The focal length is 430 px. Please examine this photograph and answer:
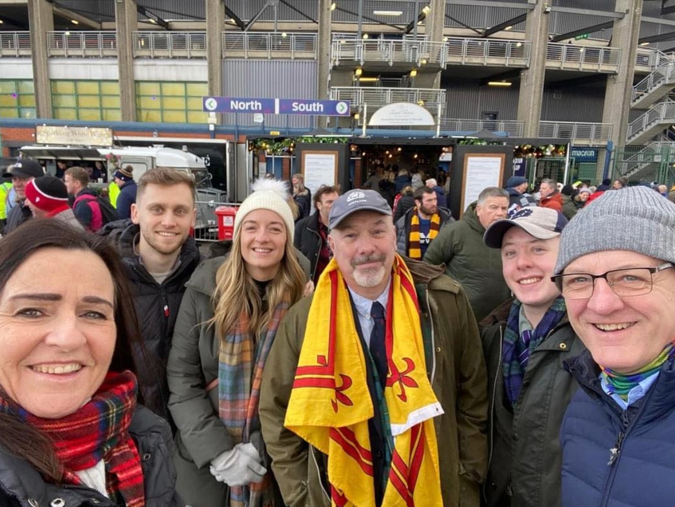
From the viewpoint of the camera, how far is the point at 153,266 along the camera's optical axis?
2475mm

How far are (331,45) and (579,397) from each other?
23.5m

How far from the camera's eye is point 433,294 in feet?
6.92

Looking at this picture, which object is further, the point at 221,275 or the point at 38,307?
the point at 221,275

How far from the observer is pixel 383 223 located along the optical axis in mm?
2146

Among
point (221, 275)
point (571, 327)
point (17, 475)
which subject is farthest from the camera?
point (221, 275)

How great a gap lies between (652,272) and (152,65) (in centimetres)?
2733

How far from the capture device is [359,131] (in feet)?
59.9

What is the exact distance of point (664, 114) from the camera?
24626mm

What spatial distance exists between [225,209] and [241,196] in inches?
326

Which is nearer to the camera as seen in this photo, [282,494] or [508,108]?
[282,494]

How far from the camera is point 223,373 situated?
87.6 inches

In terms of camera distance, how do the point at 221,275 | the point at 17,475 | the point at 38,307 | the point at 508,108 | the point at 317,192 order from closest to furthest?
the point at 17,475 < the point at 38,307 < the point at 221,275 < the point at 317,192 < the point at 508,108

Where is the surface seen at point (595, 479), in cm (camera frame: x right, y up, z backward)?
(77, -67, -132)

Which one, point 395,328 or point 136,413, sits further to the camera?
point 395,328

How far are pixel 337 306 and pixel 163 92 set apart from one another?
2583cm

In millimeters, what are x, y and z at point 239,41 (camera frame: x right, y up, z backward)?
(-5451, 11783, -23627)

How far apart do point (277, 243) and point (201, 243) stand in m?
8.31

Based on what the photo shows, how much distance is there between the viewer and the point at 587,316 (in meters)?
1.30

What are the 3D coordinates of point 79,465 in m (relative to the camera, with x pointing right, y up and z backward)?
(-0.68, -0.55, -1.09)

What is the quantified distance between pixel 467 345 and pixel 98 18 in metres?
35.6

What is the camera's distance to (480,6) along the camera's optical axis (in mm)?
27800

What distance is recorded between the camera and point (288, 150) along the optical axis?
12.4 metres
